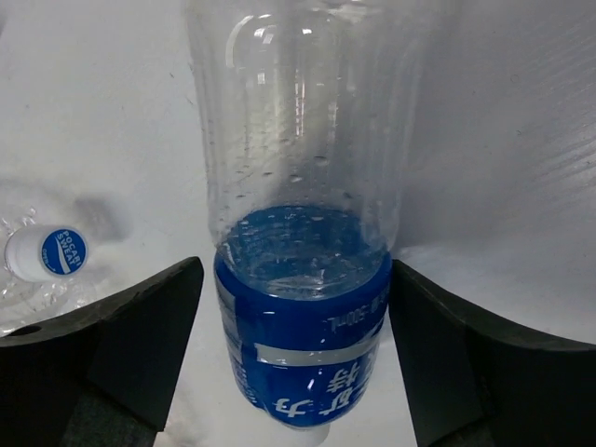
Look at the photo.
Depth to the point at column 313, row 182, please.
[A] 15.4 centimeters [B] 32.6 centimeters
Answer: A
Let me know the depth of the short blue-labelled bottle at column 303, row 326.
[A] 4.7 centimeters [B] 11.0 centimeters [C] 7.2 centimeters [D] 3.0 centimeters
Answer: B
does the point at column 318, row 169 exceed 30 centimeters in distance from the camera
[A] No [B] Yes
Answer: A
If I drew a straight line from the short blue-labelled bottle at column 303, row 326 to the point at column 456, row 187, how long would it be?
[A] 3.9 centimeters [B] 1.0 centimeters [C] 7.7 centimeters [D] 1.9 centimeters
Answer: C
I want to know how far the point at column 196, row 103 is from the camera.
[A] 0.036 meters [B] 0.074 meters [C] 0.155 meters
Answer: C
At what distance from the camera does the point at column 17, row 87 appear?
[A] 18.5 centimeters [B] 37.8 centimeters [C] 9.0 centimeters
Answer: A
